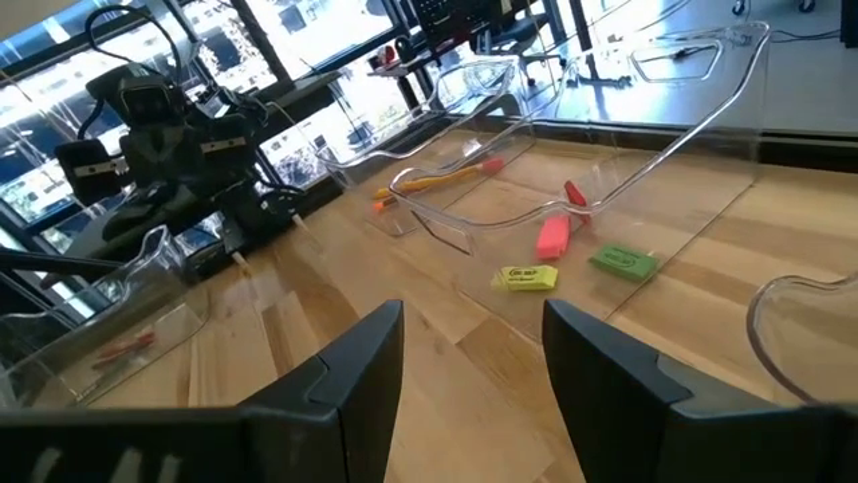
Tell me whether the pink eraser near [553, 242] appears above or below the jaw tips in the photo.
The pink eraser near [553, 242] appears above the jaw tips in the photo.
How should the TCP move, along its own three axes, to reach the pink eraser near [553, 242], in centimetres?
The fingertips will meet the pink eraser near [553, 242] after a gripper-frame move of 8.6 cm to the right, 7.3 cm down and 24.7 cm forward.
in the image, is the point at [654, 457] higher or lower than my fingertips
The point at [654, 457] is lower in the image.
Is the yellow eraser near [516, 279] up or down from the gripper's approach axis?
It's down in the gripper's frame.
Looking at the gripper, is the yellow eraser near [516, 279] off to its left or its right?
Should be right.
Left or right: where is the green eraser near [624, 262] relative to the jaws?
Right, as far as I can tell.
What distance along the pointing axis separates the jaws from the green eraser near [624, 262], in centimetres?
19.6 cm in the pointing direction.
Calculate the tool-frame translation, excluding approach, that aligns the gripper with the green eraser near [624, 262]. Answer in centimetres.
Go 12.6 cm to the right and 7.0 cm down.
